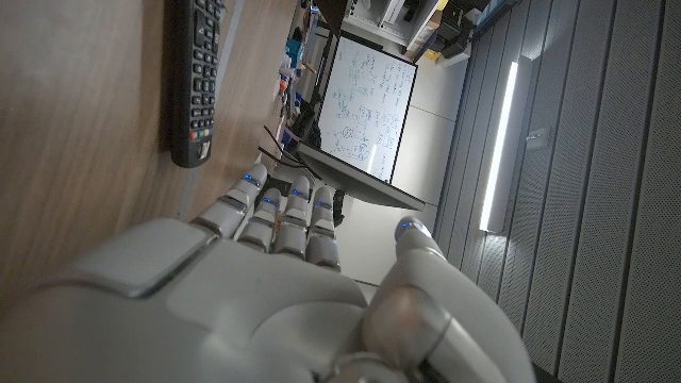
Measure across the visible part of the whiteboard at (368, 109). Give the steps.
Actual size ≈ 75.4 cm
Edge pixels: (324, 99), (405, 119)
Size in pixels = √((405 − 324)² + (119 − 99)²) = 83 px
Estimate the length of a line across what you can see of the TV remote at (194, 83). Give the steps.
Actual size ≈ 3.3 cm
Edge pixels: (171, 84), (215, 83)
Size in pixels = √((215 − 171)² + (84 − 83)²) = 44 px
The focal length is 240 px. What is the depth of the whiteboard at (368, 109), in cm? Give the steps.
Distance = focal length × actual size ÷ size in pixels = 240 × 75.4 ÷ 83 = 218.0 cm
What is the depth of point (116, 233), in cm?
16.5
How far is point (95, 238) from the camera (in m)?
0.148
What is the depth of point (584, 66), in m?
1.410
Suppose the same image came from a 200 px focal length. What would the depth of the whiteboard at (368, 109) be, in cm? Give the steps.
Distance = focal length × actual size ÷ size in pixels = 200 × 75.4 ÷ 83 = 181.7 cm
